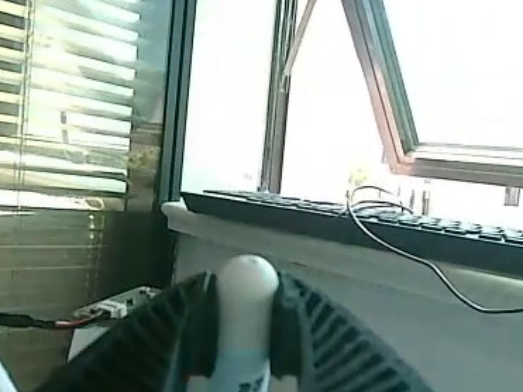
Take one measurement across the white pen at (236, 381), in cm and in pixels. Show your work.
Physical span ≈ 1.2 cm
Endpoints: (210, 378), (267, 386)
Apparent span = √((267 − 210)² + (386 − 378)²) = 58 px
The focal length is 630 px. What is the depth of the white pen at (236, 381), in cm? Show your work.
Distance from the camera = focal length × physical span ÷ apparent span = 630 × 1.2 ÷ 58 = 13.0 cm
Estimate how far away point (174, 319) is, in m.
0.112
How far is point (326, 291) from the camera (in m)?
0.612
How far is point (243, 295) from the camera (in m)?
0.125
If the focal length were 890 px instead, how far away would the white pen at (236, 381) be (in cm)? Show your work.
Distance from the camera = focal length × physical span ÷ apparent span = 890 × 1.2 ÷ 58 = 18.4 cm
